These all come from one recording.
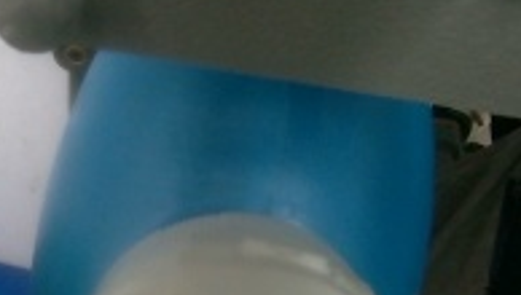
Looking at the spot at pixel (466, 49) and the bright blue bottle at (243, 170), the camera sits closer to the spot at pixel (466, 49).
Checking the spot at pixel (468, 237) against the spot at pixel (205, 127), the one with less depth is the spot at pixel (205, 127).
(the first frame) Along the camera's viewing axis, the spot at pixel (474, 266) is 20.0 in out.
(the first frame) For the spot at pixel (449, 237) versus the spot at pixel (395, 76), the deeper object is the spot at pixel (449, 237).
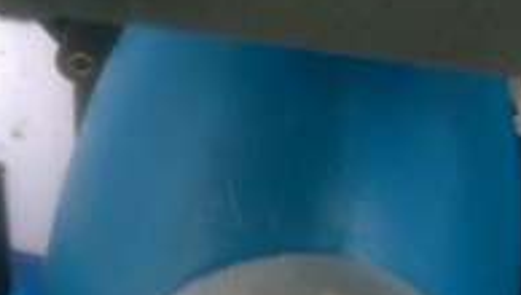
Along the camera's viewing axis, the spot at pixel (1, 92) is 13.7 in out.
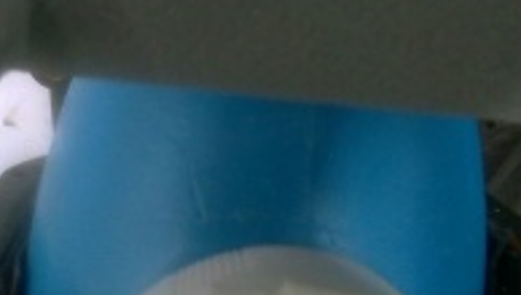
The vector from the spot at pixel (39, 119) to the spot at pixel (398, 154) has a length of 12.4 in.
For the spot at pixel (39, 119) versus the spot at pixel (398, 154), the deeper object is the spot at pixel (39, 119).
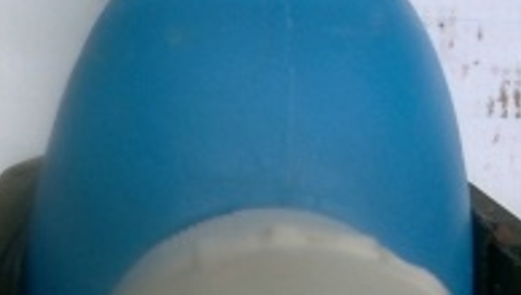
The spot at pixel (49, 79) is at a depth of 18.3 in.
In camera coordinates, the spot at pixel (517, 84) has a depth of 20.2 in.
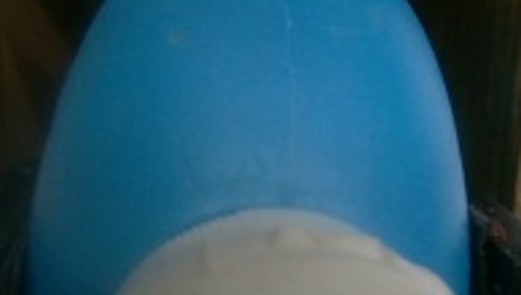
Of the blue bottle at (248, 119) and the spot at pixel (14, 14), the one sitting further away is the spot at pixel (14, 14).
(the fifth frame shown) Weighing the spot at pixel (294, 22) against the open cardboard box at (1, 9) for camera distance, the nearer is the spot at pixel (294, 22).
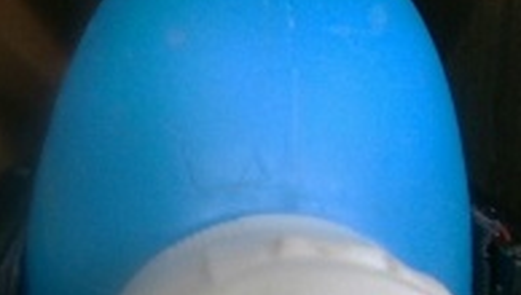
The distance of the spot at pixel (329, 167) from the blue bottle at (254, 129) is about 0.4 in.
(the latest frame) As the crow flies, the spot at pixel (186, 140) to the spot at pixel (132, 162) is 0.3 in.
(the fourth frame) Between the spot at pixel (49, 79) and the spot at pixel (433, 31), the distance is 12.4 in.
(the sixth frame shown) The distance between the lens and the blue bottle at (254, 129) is 2.7 in.
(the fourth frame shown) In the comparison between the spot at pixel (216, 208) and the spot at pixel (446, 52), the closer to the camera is the spot at pixel (216, 208).
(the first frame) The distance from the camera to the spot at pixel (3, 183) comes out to 13.8 in.
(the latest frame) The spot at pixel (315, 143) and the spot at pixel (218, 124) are 0.5 in apart.
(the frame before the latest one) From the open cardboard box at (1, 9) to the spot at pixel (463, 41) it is 3.6 in.
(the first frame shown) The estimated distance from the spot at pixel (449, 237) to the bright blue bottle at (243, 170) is 17.7 in.
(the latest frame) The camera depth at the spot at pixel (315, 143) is 2.8 in.
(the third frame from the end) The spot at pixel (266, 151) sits 2.8 in from the camera.
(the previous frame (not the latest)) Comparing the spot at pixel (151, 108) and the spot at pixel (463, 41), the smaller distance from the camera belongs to the spot at pixel (151, 108).
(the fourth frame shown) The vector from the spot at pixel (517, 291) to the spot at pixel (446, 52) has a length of 17.6 in.
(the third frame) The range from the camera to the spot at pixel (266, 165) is 2.8 in.
